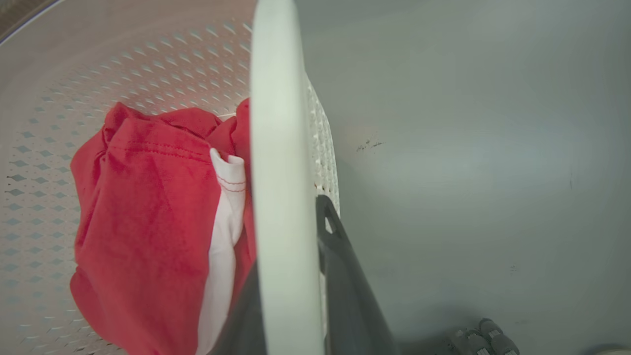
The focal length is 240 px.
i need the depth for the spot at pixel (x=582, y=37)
9.2 inches.
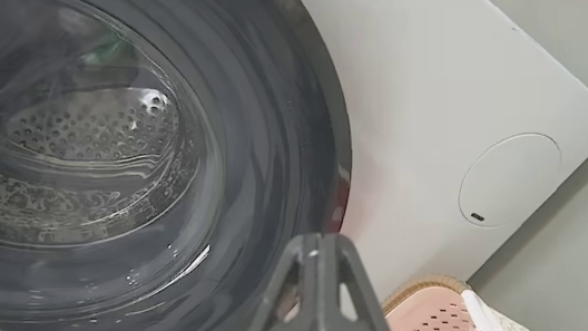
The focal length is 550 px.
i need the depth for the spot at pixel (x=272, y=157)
17.6 inches.
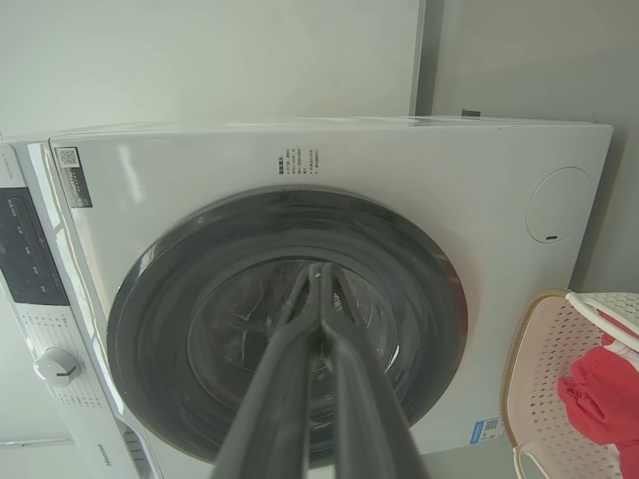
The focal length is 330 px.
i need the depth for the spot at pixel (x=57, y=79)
33.1 inches.
